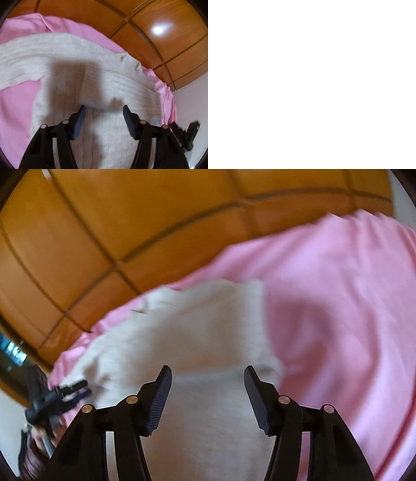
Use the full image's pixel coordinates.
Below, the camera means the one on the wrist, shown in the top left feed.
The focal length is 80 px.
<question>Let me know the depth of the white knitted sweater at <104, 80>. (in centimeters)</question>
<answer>About 15.8 centimeters from the camera.</answer>
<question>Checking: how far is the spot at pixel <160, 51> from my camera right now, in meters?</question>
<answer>Approximately 0.329 meters.</answer>
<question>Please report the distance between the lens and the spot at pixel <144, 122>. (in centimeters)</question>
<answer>About 7.3 centimeters.</answer>
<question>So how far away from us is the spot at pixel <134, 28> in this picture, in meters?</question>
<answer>I'd estimate 0.235 meters.</answer>
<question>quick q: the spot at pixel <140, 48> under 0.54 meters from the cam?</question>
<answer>yes</answer>
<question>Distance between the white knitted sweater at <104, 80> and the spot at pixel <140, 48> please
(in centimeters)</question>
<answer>I'd say 29.7 centimeters.</answer>
